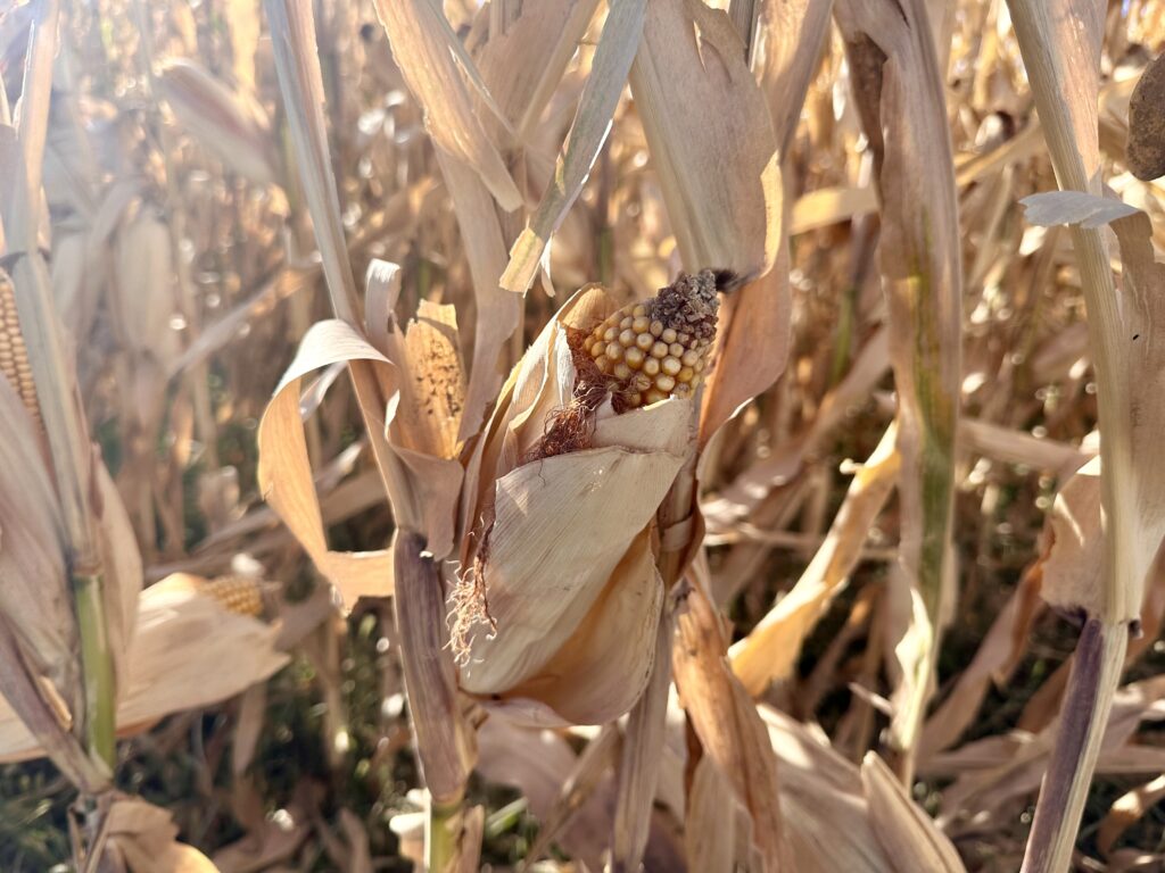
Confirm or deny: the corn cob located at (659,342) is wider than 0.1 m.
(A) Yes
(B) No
B
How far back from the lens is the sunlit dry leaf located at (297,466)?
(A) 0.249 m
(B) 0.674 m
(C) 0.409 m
B
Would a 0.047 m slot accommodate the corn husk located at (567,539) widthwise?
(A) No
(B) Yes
A
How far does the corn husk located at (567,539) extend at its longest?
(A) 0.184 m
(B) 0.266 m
A
